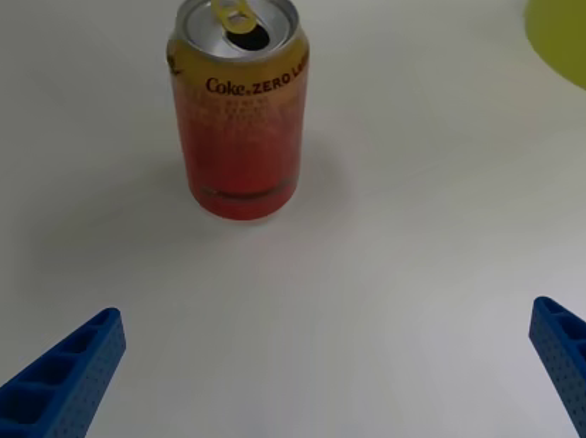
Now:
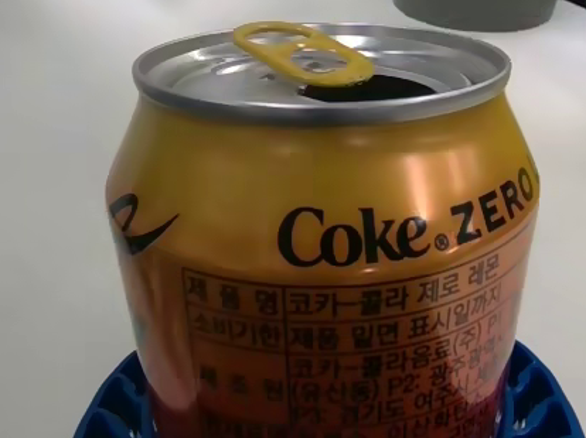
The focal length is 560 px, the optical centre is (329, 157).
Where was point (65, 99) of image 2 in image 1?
out of view
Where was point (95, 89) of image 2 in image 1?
out of view
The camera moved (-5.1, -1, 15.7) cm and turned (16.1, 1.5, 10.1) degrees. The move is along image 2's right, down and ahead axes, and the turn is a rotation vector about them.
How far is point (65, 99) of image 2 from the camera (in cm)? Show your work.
Match in image 1: out of view, so can't triangulate
Estimated depth ≈ 41.2 cm
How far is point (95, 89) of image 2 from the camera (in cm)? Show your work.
Match in image 1: out of view, so can't triangulate
Estimated depth ≈ 42.5 cm
